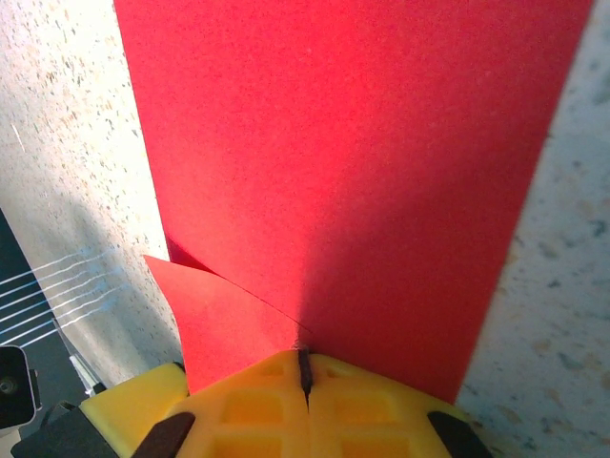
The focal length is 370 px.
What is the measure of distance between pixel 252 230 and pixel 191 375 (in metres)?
0.098

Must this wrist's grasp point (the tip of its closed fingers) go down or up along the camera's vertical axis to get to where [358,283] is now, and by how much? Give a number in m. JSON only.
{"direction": "up", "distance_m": 0.025}

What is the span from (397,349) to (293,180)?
0.037 m

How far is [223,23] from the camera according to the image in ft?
0.222

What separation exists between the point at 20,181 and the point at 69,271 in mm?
81

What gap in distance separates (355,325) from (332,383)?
1.2 cm

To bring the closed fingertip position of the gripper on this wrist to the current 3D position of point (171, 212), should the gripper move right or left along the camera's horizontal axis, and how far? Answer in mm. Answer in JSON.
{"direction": "left", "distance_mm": 43}

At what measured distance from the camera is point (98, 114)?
0.416 feet

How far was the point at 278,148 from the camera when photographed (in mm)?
70

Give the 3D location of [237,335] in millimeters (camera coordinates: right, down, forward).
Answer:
(-21, 31, 113)

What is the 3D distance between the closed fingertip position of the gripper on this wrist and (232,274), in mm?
33

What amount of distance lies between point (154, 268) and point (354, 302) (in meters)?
0.092

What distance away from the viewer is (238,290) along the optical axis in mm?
103

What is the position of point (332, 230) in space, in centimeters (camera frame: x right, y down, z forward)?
(0.5, 0.0, 6.9)

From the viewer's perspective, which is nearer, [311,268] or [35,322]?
[311,268]

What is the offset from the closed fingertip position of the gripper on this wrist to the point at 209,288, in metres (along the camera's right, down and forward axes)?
(-0.031, -0.018, 0.021)

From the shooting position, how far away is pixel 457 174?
49 millimetres

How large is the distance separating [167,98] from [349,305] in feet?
0.217

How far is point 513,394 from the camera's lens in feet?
0.185

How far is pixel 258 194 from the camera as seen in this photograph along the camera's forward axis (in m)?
0.080

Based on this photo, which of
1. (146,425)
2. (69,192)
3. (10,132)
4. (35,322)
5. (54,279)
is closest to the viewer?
(146,425)

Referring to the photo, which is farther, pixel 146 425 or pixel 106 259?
pixel 106 259

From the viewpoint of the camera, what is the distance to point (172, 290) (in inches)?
5.24

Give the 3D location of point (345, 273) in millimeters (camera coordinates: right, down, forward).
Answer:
(7, 8, 71)

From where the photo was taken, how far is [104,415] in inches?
5.72

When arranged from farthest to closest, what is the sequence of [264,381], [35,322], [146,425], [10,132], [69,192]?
[35,322]
[10,132]
[69,192]
[146,425]
[264,381]

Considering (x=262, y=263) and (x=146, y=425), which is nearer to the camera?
(x=262, y=263)
